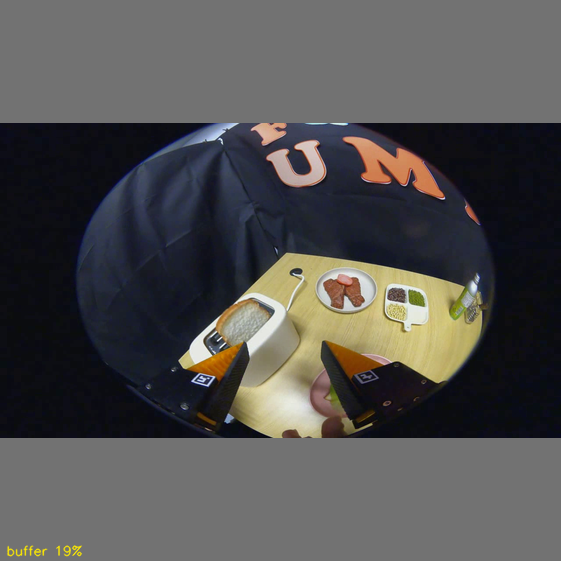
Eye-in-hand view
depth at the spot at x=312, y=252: 89.4 centimetres
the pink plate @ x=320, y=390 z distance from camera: 21.8 centimetres
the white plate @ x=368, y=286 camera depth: 42.5 centimetres
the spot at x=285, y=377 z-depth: 27.9 centimetres
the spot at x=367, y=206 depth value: 42.8 centimetres
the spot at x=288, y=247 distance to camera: 99.0 centimetres
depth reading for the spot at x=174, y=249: 57.3 centimetres
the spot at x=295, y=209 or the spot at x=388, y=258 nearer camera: the spot at x=388, y=258
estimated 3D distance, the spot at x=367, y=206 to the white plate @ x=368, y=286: 38.2 centimetres
